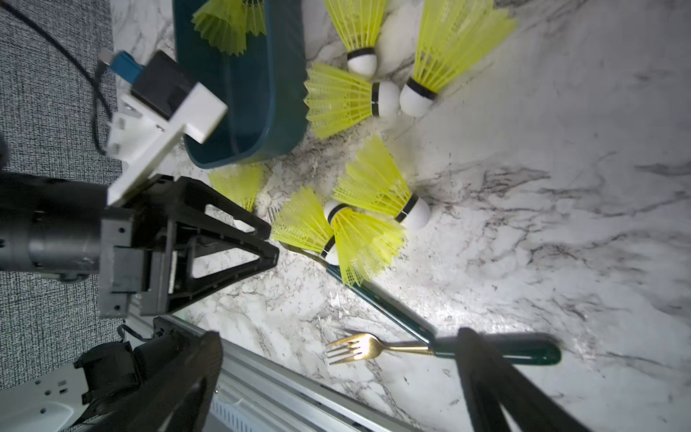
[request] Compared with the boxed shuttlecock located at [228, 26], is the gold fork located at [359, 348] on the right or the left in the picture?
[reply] right
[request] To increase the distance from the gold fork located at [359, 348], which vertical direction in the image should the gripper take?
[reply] up
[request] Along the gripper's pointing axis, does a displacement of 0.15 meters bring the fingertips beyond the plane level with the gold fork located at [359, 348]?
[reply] yep
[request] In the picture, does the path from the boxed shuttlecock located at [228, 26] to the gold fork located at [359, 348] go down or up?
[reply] down
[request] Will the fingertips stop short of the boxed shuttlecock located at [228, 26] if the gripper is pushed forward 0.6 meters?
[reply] nope
